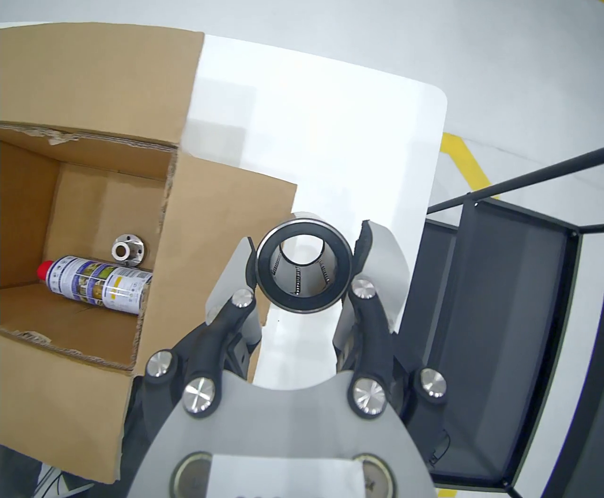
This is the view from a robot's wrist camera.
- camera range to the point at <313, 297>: 4.6 inches.
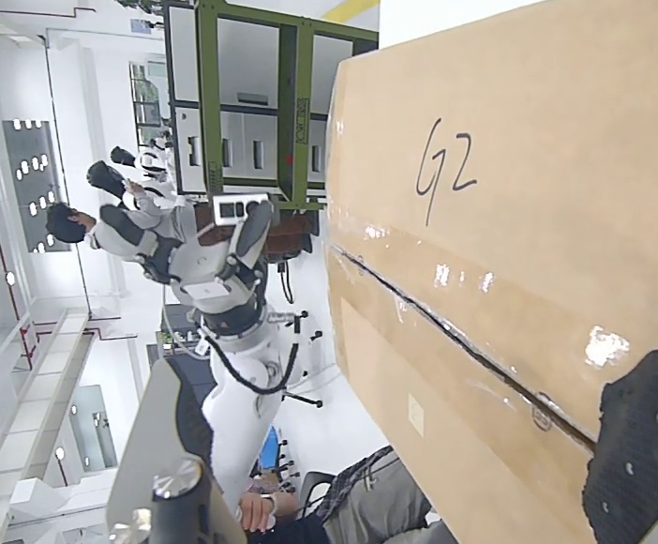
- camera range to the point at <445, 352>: 8.2 inches.
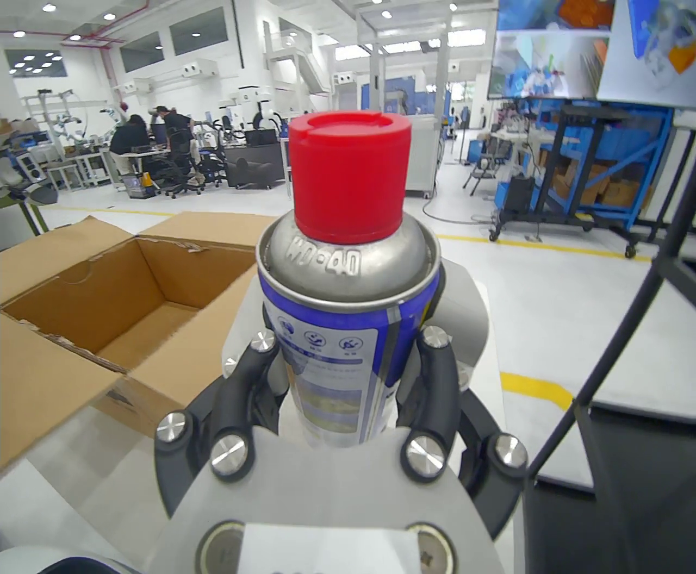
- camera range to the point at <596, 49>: 58.2 inches.
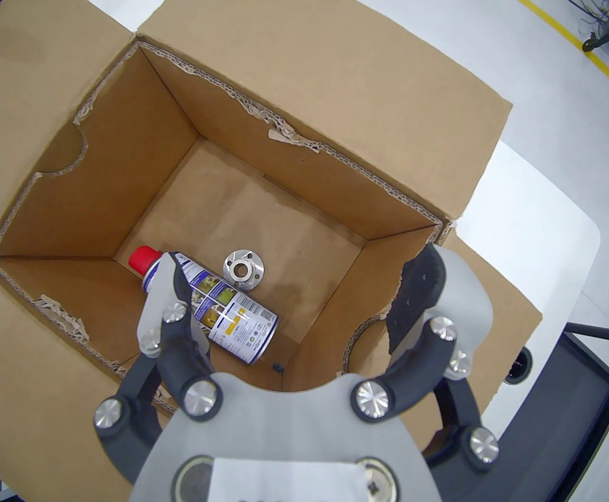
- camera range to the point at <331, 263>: 12.6 inches.
